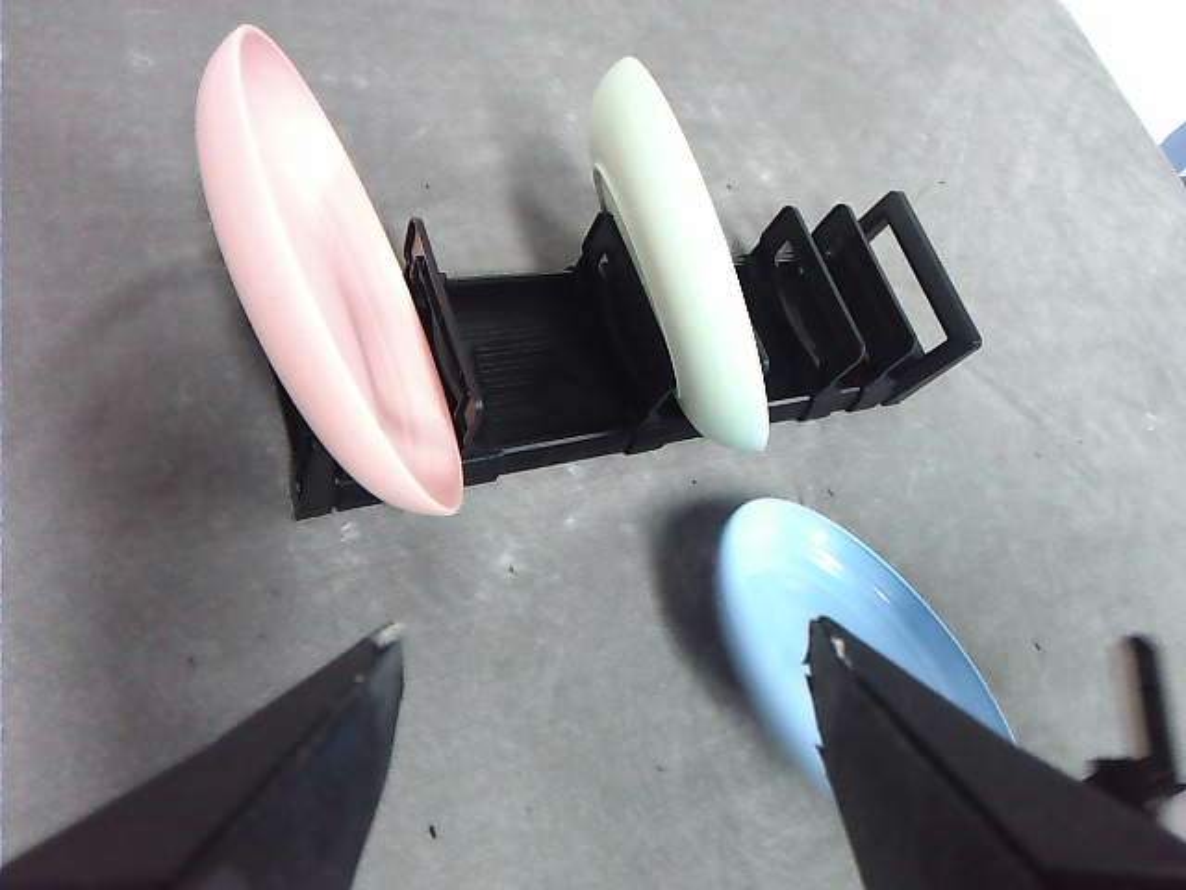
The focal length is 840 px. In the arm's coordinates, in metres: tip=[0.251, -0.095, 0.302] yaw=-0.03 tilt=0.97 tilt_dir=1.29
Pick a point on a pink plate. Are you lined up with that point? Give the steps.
Pink plate: pixel (380, 366)
Spot straight below the gripper: (377, 864)
Offset right in the picture ≈ -0.035 m
Offset up in the picture ≈ 0.199 m
Picture right, in the arm's axes = (cos(yaw), sin(yaw)) = (cos(-0.03), sin(-0.03)) = (1.000, -0.030)
Picture up, in the arm's axes = (-sin(yaw), cos(yaw)) = (0.030, 1.000)
Move = offset right × picture right + offset up × picture up = -0.035 × (1.000, -0.030) + 0.199 × (0.030, 1.000) = (-0.029, 0.200) m
New position = tip + move = (0.251, -0.095) + (-0.029, 0.200) = (0.222, 0.105) m
Length of the move = √((-0.029)² + 0.200²) = 0.202 m
Lined up (within 0.02 m)? 0.202 ≥ 0.02, so no
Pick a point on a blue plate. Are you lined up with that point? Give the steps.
Blue plate: pixel (792, 566)
Spot straight below the gripper: (377, 864)
Offset right in the picture ≈ 0.210 m
Offset up in the picture ≈ 0.159 m
Picture right, in the arm's axes = (cos(yaw), sin(yaw)) = (cos(-0.03), sin(-0.03)) = (1.000, -0.030)
Picture up, in the arm's axes = (-sin(yaw), cos(yaw)) = (0.030, 1.000)
Move = offset right × picture right + offset up × picture up = 0.210 × (1.000, -0.030) + 0.159 × (0.030, 1.000) = (0.215, 0.153) m
New position = tip + move = (0.251, -0.095) + (0.215, 0.153) = (0.466, 0.058) m
Length of the move = √(0.215² + 0.153²) = 0.264 m
Lined up (within 0.02 m)? 0.264 ≥ 0.02, so no
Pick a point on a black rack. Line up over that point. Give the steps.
Black rack: pixel (553, 362)
Spot straight below the gripper: (377, 864)
Offset right in the picture ≈ 0.059 m
Offset up in the picture ≈ 0.259 m
Picture right, in the arm's axes = (cos(yaw), sin(yaw)) = (cos(-0.03), sin(-0.03)) = (1.000, -0.030)
Picture up, in the arm's axes = (-sin(yaw), cos(yaw)) = (0.030, 1.000)
Move = offset right × picture right + offset up × picture up = 0.059 × (1.000, -0.030) + 0.259 × (0.030, 1.000) = (0.067, 0.257) m
New position = tip + move = (0.251, -0.095) + (0.067, 0.257) = (0.318, 0.162) m
Length of the move = √(0.067² + 0.257²) = 0.266 m
Already lined up (within 0.02 m)? 0.266 ≥ 0.02, so no
